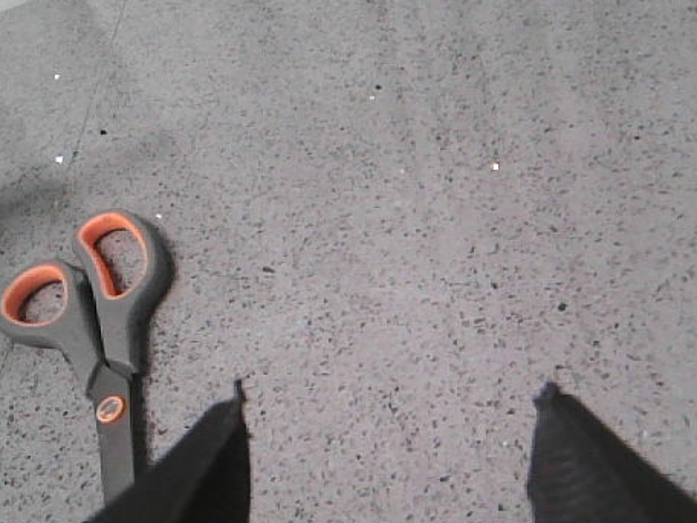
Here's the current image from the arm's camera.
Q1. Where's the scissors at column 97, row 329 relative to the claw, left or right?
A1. left

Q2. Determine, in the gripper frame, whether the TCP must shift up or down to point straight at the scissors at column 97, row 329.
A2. down

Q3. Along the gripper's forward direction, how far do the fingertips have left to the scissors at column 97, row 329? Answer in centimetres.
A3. 19 centimetres

